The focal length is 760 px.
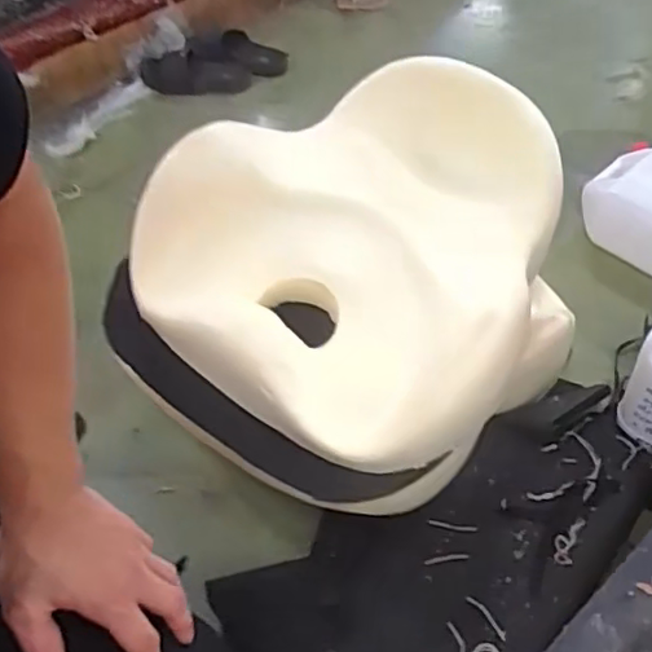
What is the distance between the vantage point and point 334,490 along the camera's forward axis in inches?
38.30

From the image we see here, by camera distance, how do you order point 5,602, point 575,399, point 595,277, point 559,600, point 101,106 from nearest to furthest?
1. point 5,602
2. point 559,600
3. point 575,399
4. point 595,277
5. point 101,106

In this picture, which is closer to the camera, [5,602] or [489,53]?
[5,602]

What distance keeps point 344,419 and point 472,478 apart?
307 mm

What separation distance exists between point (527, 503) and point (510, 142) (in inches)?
21.76

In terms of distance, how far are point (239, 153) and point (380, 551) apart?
25.37 inches

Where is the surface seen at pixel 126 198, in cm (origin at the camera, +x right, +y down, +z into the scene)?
(-51.3, -32.9, 202.3)

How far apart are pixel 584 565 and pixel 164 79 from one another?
5.759 ft

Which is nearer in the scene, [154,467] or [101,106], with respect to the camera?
[154,467]

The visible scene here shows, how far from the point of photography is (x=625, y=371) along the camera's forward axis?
4.302ft

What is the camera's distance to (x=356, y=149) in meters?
1.219

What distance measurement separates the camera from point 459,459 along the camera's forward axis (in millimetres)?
1029

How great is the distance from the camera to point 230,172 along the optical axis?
1.175 metres

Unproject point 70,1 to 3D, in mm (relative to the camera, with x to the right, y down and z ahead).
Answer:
(-609, -779, 1899)

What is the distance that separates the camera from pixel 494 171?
1132 millimetres

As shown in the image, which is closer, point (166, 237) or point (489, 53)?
point (166, 237)

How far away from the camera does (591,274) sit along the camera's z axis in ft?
4.901

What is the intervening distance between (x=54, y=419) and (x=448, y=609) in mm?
733

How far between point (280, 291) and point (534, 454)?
1.584ft

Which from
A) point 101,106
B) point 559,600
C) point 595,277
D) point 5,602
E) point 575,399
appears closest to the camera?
point 5,602

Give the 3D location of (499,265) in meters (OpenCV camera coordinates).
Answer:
(0.246, -0.085, 1.052)

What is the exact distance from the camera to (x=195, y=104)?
224.1cm

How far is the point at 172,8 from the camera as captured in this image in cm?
209.2
